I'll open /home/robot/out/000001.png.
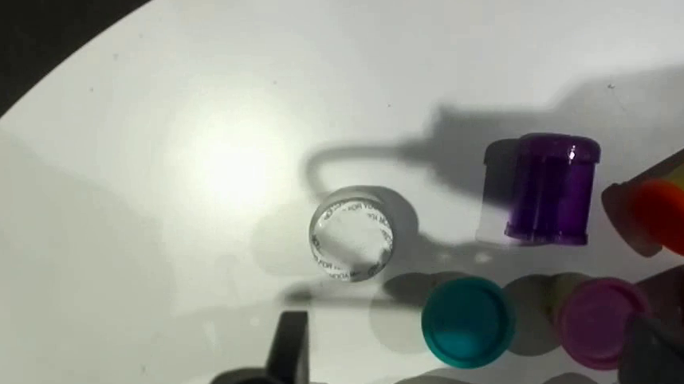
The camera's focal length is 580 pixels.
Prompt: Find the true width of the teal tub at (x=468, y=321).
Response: Around 0.049 m across.

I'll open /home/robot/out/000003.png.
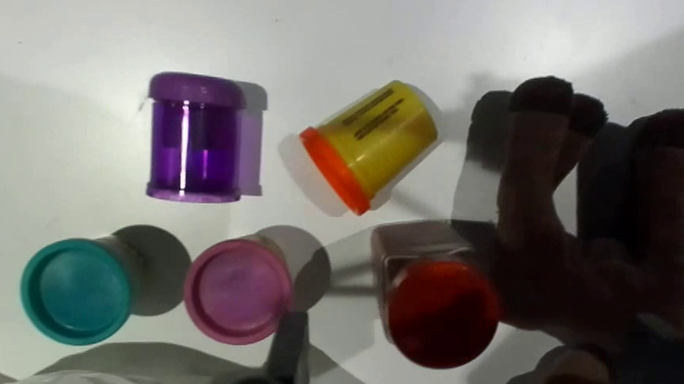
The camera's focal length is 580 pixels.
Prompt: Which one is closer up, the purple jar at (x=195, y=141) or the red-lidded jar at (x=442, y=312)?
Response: That's the red-lidded jar.

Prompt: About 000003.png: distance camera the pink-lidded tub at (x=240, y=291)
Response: Close to 0.279 m.

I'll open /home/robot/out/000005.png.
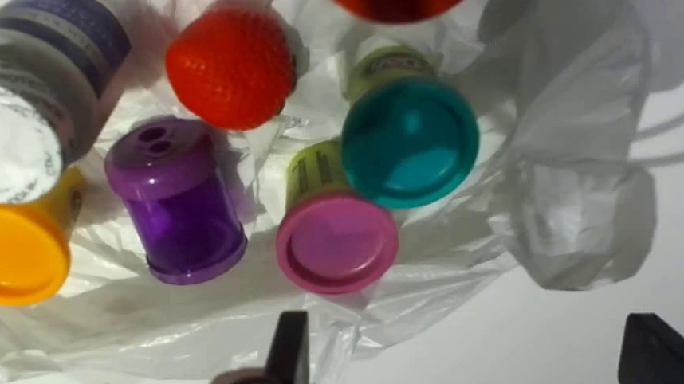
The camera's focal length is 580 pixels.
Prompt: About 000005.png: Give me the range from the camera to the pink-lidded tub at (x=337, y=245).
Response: About 0.232 m from the camera.

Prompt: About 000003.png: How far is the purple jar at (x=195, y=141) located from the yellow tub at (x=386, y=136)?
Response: Somewhere around 0.089 m.

